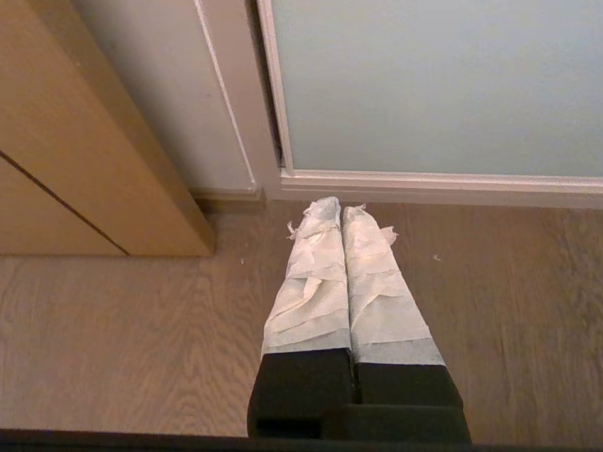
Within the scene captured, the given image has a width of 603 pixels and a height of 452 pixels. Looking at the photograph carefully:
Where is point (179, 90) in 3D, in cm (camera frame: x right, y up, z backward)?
(-15.5, 17.1, -51.7)

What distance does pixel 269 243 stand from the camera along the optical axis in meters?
0.771

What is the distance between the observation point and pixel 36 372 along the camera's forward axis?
69.7 cm

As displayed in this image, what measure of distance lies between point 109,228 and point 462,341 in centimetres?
60.2

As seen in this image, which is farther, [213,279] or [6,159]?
[213,279]

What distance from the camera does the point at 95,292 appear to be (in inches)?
29.48

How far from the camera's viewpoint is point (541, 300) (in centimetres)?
70.5

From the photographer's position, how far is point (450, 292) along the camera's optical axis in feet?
2.354

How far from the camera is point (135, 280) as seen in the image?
0.754 meters

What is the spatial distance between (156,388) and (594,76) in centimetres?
77.7

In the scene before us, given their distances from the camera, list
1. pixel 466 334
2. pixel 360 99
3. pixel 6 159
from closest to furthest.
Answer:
pixel 6 159, pixel 360 99, pixel 466 334

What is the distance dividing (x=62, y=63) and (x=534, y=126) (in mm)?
599

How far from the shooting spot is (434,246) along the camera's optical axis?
75.4 centimetres

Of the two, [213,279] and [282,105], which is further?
[213,279]

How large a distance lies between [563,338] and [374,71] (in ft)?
1.773

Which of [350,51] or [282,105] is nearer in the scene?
[350,51]

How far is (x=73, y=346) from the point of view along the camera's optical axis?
711 mm

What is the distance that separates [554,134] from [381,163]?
26.2 cm

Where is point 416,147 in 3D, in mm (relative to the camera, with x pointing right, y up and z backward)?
(185, 127, -659)

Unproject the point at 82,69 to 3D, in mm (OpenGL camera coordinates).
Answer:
(-185, 132, -344)

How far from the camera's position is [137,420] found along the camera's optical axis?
65.5 cm

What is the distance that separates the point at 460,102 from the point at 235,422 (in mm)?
586

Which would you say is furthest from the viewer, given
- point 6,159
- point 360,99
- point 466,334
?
point 466,334
